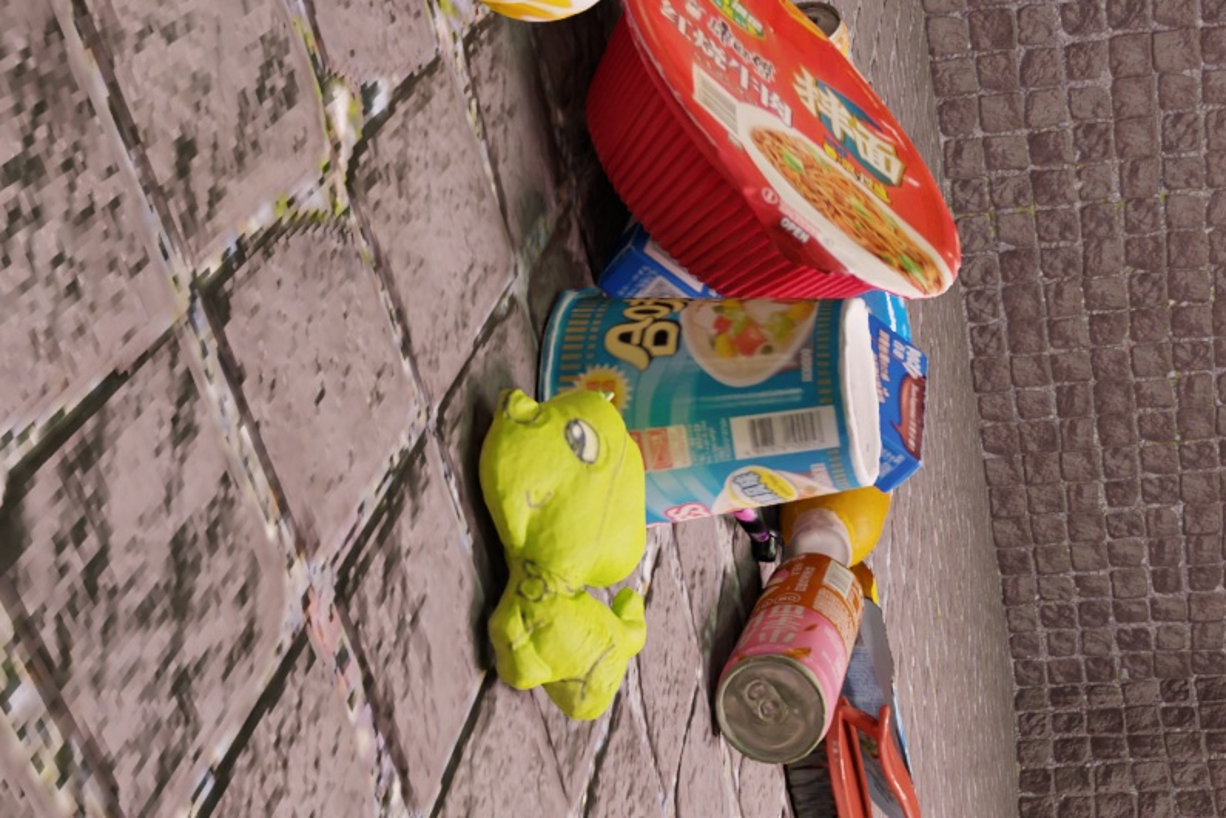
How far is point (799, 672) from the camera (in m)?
0.71
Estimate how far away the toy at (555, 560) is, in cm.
45.6
